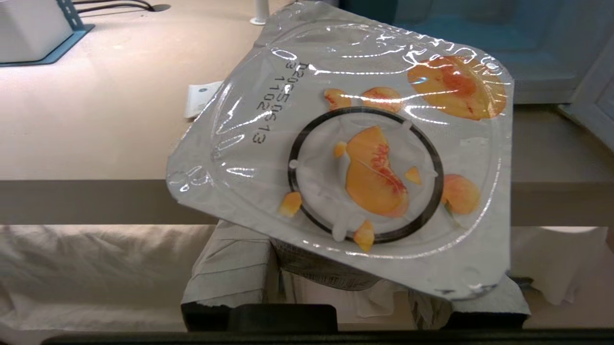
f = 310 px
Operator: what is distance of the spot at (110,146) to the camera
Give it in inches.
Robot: approx. 16 inches
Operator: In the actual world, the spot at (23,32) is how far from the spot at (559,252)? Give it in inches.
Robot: approx. 42 inches
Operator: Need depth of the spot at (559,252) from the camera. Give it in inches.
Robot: approx. 24 inches
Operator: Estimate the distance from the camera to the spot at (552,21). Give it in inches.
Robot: approx. 17 inches
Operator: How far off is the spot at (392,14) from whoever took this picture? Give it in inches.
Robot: approx. 19 inches
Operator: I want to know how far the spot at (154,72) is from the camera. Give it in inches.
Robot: approx. 21 inches
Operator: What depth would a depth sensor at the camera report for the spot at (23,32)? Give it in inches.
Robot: approx. 21 inches
